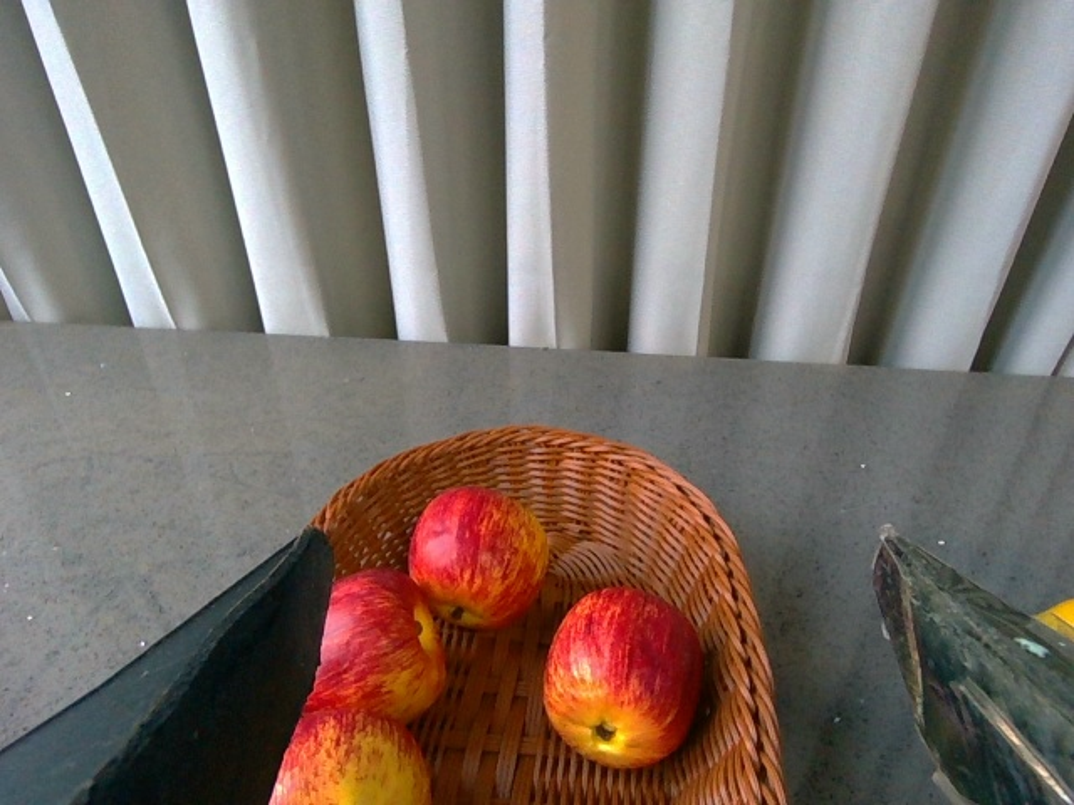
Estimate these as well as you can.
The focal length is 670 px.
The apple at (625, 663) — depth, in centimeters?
27.3 centimeters

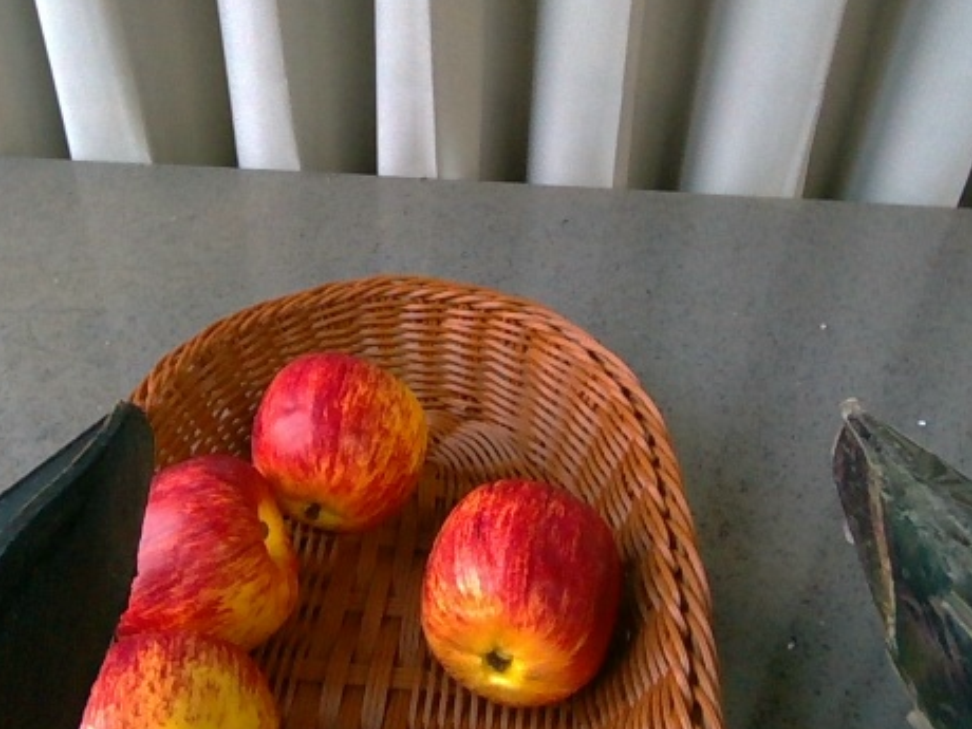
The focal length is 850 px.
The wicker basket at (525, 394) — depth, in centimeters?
41.7 centimeters

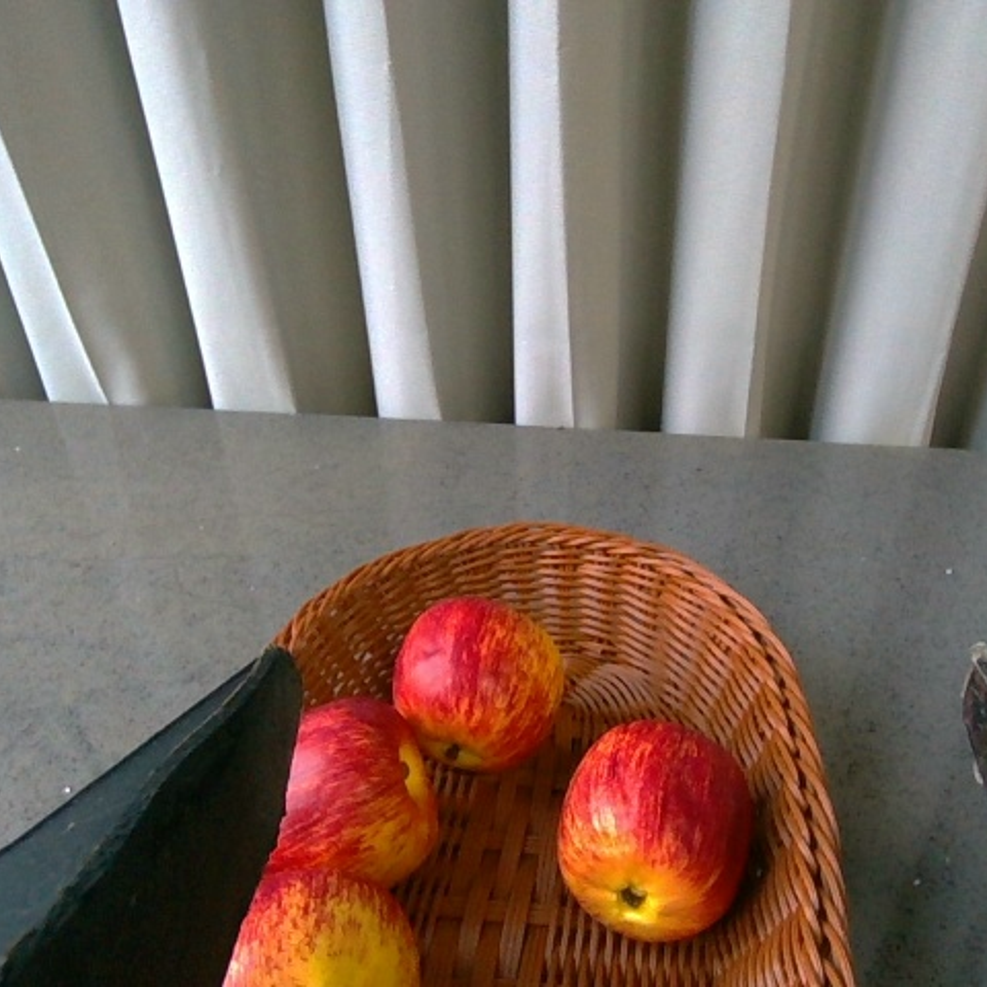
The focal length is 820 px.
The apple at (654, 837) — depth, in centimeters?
27.2 centimeters

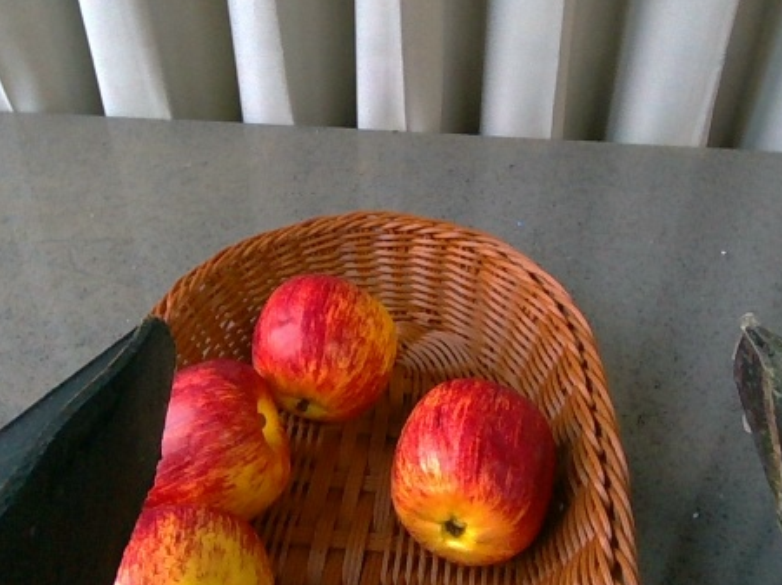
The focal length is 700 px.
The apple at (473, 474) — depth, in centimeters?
27.2 centimeters

